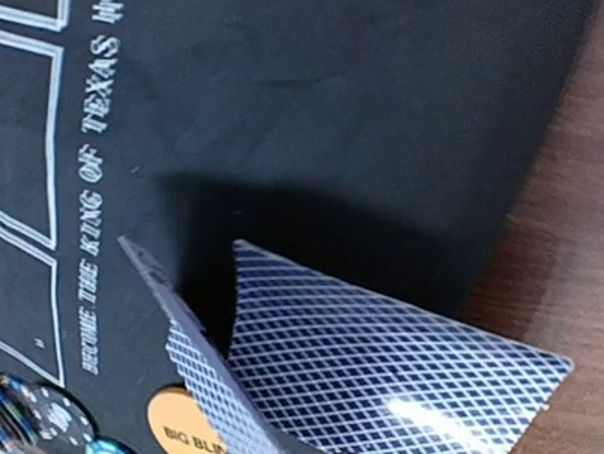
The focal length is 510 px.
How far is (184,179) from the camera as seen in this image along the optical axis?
0.14m

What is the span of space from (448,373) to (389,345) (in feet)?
0.05

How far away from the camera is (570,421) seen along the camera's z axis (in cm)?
13.9

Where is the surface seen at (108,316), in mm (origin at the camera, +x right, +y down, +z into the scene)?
(-68, 32, 170)

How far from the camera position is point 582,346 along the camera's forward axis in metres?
0.13

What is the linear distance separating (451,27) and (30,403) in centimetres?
23.9

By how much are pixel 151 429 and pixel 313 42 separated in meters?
0.16

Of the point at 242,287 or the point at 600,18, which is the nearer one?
the point at 600,18

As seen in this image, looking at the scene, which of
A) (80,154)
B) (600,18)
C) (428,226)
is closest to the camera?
(600,18)

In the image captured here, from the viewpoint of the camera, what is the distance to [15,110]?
0.471 feet

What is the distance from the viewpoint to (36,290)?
179 mm

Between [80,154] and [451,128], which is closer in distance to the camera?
[451,128]

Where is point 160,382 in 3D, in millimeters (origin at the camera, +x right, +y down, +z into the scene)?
(-52, 58, 177)

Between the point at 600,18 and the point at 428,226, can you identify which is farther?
the point at 428,226

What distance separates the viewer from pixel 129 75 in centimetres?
12.6

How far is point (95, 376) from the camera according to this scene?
0.19 m

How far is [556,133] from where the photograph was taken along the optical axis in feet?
0.35

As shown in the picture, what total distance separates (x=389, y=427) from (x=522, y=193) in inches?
2.54

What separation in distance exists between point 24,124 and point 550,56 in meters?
0.15

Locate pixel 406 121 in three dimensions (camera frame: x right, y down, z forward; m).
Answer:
(0.023, -0.023, 0.110)

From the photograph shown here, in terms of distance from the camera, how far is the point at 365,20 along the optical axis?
10.3 centimetres

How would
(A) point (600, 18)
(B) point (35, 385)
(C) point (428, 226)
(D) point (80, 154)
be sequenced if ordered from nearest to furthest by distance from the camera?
1. (A) point (600, 18)
2. (C) point (428, 226)
3. (D) point (80, 154)
4. (B) point (35, 385)

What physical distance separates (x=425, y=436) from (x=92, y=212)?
0.12 m
